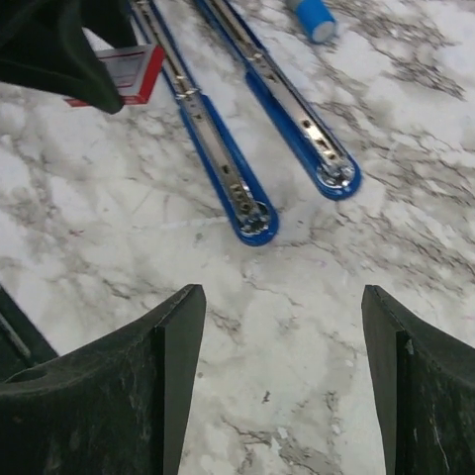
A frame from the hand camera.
Should the TCP slide left or right to align with the box located at (133, 63)?
left
How far does the arm still need to advance before the fingertips are even with the box located at (133, 63), in inches? Leave out the unit.
7.1
